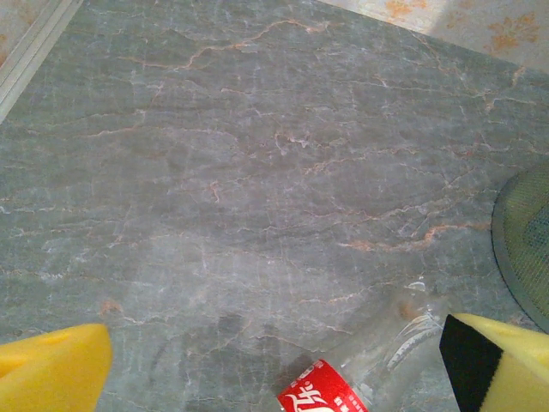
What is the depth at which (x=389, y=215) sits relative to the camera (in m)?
0.351

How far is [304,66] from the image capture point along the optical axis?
0.403m

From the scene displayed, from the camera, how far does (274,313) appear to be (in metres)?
0.305

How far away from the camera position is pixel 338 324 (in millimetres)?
309

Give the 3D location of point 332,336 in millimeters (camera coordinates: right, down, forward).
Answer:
(56, 117, 305)

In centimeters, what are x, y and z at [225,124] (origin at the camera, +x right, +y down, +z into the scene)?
(-4.9, -8.9, 36.4)

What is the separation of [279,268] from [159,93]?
0.227m

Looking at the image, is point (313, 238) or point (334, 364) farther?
point (313, 238)

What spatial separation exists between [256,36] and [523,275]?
1.267 ft

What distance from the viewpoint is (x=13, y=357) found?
0.072 meters

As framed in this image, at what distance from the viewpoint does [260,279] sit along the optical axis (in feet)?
1.029

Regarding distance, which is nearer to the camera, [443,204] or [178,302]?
[178,302]

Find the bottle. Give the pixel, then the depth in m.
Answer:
(360,378), 0.296 m

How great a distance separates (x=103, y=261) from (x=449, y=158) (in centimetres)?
37.9

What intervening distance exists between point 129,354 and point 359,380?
20.0 centimetres

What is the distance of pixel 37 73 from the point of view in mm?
356

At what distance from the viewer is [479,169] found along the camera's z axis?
385mm

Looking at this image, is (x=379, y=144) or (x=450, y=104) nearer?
(x=379, y=144)
